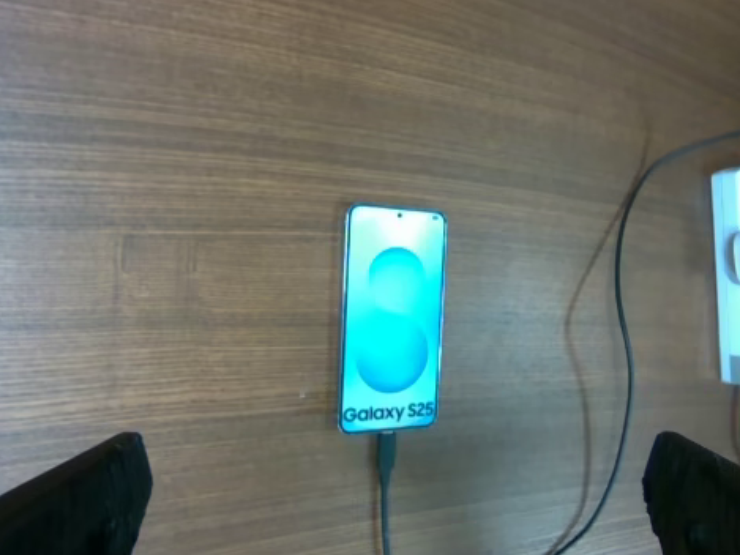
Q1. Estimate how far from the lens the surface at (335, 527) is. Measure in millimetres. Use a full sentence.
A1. In this image, the depth of the surface at (335, 527) is roughly 334 millimetres.

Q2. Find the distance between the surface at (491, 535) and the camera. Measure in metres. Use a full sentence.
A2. The surface at (491, 535) has a depth from the camera of 0.380 metres.

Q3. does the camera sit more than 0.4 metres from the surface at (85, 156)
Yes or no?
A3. no

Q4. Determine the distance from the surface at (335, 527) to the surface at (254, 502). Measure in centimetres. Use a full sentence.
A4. The distance from the surface at (335, 527) to the surface at (254, 502) is 5.8 centimetres.

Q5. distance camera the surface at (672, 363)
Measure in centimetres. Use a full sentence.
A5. The range from the camera to the surface at (672, 363) is 44.9 centimetres.

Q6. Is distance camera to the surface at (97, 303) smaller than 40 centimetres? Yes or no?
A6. yes

